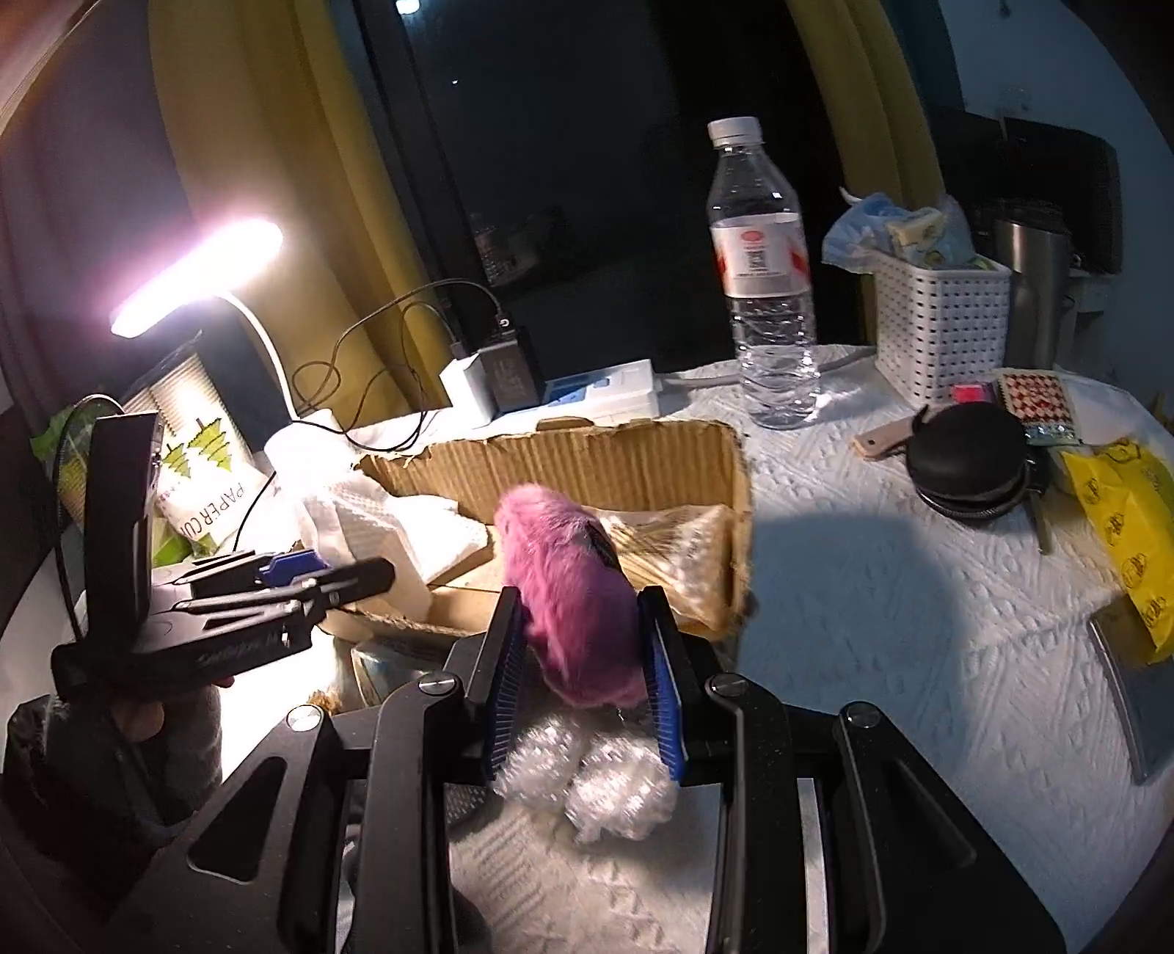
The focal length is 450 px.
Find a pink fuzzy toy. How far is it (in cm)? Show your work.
Pixel: (560, 558)
Edge pixels: (530, 614), (624, 576)
Apparent size = sqrt((624 - 530)^2 + (614 - 576)^2) = 101 px
Actual size ≈ 2.6 cm
Distance = focal length * actual size / apparent size = 450 * 2.6 / 101 = 11.6 cm
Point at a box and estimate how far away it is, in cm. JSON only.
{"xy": [642, 465], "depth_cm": 25.1}
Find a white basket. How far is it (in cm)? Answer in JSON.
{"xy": [939, 323], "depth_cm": 23.2}
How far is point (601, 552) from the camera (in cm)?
11.8
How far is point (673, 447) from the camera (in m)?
0.239
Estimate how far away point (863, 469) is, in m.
0.255
